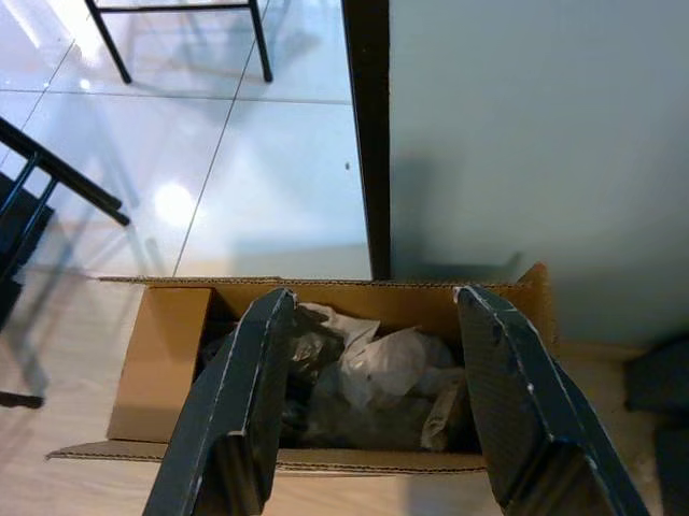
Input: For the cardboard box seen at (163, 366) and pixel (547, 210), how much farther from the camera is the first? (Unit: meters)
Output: 0.093
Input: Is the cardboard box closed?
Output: No, its flaps are open and the contents can be seen.
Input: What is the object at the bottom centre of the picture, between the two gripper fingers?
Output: An open cardboard box.
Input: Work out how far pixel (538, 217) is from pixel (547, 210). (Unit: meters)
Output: 0.015
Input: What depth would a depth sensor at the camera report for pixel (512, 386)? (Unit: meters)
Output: 0.076
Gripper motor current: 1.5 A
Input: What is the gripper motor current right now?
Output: 1.5 A
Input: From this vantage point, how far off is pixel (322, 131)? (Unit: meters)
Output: 0.980
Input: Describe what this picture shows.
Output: Two dark gripper fingers reach over an open cardboard box holding crumpled plastic-like material, with a shiny tiled floor and black metal legs beyond it.
